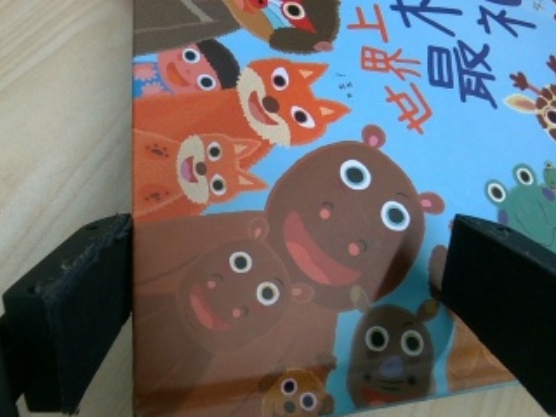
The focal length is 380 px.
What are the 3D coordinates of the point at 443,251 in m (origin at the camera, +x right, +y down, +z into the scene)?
(0.043, 0.011, 0.099)

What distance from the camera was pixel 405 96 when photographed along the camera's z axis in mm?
111

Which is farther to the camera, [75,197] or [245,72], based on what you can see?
[75,197]

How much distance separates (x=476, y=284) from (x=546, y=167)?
0.06 m

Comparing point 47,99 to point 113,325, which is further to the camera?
point 47,99

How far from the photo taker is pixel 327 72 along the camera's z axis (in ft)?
0.34

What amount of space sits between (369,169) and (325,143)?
0.01m

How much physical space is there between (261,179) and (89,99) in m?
0.09

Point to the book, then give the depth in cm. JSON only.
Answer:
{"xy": [341, 172], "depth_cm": 9.6}

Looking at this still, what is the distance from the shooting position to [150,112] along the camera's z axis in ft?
0.28

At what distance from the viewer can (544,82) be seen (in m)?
0.14

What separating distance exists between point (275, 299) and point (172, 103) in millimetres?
52

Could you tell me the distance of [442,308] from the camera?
0.10 m

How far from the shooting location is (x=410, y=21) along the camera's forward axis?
0.13 metres

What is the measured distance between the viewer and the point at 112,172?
130 mm

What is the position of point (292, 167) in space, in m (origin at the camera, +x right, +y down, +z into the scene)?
(0.003, -0.010, 0.093)

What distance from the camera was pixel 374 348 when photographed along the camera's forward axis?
88mm

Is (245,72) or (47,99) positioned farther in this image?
(47,99)
